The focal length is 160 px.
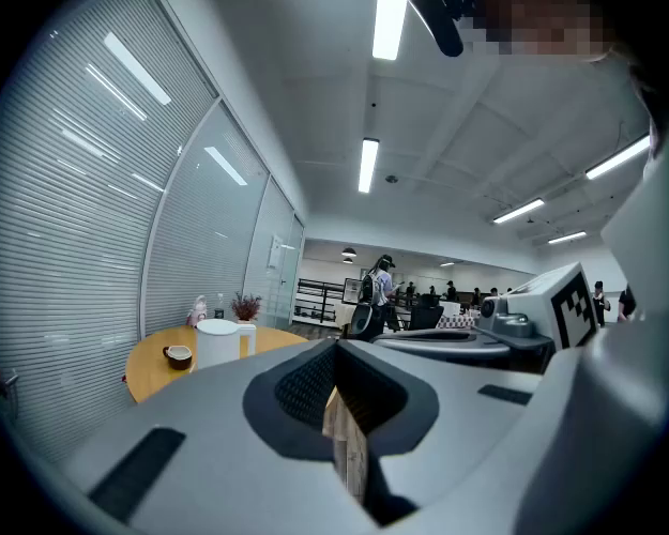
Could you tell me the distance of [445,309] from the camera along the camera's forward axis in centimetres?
246.8

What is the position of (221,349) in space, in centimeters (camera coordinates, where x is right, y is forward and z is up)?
(-33.2, 39.0, -24.3)

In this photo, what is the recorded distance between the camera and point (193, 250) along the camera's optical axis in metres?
0.910

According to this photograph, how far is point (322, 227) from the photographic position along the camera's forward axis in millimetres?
3775

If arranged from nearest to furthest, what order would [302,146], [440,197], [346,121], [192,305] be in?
[192,305] → [346,121] → [302,146] → [440,197]

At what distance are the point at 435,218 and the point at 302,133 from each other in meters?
3.672

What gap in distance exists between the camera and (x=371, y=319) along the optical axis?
216.5cm

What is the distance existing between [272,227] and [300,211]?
1156 millimetres

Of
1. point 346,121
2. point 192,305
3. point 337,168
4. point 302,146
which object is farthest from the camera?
point 337,168

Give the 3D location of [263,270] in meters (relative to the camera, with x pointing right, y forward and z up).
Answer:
(-0.933, 2.033, -0.038)

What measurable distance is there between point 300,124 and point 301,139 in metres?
0.296

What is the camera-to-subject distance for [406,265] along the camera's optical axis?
5.091m

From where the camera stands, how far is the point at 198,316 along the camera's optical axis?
79.3 centimetres

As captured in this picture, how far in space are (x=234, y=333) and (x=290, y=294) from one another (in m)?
2.996

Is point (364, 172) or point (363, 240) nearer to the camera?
point (364, 172)

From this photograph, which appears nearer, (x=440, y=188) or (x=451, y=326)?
(x=451, y=326)

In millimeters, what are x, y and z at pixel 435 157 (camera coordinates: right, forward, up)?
(1848, 2321, 2006)

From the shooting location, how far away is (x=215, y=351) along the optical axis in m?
0.381

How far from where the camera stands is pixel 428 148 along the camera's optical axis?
2.181 m

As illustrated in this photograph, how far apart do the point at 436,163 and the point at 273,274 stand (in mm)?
3612

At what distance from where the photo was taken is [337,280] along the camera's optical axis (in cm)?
538.1

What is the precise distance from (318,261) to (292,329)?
2.708 metres

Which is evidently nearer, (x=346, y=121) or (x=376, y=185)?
(x=346, y=121)
